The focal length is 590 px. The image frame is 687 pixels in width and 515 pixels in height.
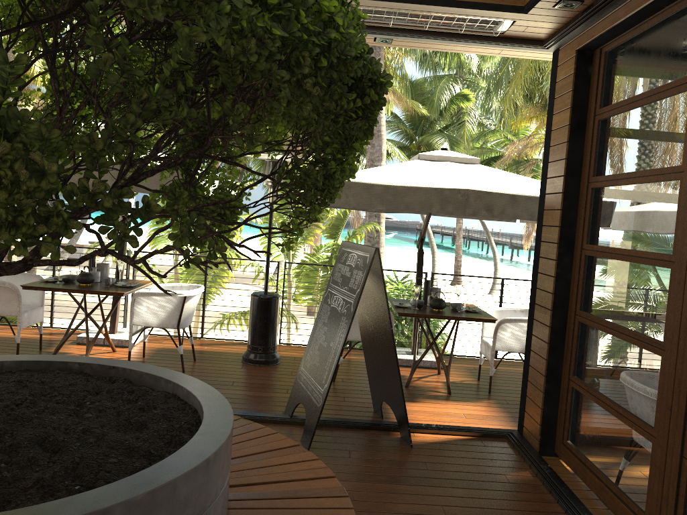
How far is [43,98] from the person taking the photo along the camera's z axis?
9.69ft

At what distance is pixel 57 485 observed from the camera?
161 centimetres

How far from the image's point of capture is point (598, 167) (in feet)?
12.8

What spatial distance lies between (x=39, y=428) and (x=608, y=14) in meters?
3.67

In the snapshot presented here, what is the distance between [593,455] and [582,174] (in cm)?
184

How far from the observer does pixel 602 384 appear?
364 cm

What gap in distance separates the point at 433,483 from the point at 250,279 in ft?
89.2

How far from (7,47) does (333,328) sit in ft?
8.70

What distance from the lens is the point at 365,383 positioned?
18.7 ft

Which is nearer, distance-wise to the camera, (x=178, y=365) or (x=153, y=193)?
(x=153, y=193)

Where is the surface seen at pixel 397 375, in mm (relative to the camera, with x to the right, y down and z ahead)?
(377, 900, 4149)

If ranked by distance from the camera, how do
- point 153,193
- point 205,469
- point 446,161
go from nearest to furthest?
point 205,469
point 153,193
point 446,161

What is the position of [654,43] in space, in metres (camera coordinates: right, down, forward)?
(1.74, -1.14, 3.34)

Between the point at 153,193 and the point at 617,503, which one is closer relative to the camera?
the point at 153,193

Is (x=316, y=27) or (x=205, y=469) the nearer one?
(x=316, y=27)

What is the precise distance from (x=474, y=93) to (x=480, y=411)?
1195 inches

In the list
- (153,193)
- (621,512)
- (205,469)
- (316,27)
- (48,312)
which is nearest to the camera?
(316,27)

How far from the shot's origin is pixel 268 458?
2.58m

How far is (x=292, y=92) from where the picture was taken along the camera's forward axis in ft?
4.03

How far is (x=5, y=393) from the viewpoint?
7.22 feet

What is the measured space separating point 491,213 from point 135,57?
304 centimetres

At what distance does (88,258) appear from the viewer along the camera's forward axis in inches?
66.8

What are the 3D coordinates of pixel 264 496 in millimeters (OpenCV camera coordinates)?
(-295, 936, 2223)
